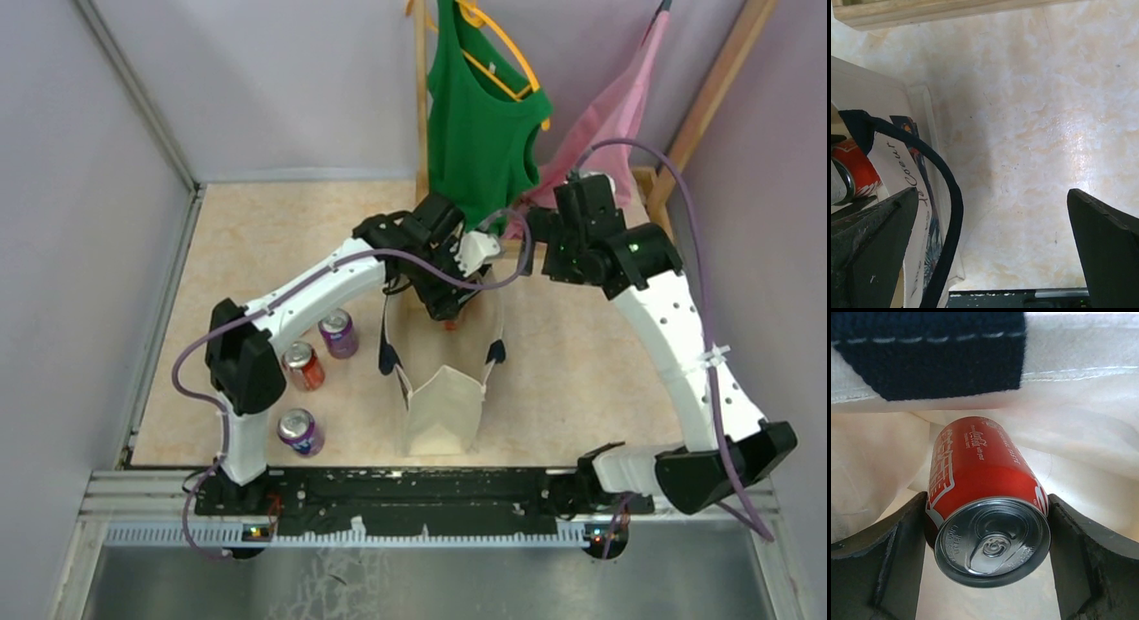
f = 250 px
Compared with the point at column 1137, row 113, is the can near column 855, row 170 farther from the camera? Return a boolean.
False

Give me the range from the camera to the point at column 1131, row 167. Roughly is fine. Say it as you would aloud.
Thirty-eight centimetres

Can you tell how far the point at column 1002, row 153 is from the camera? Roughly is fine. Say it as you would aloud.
Forty-one centimetres

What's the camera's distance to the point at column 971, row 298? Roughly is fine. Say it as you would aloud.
Forty-five centimetres

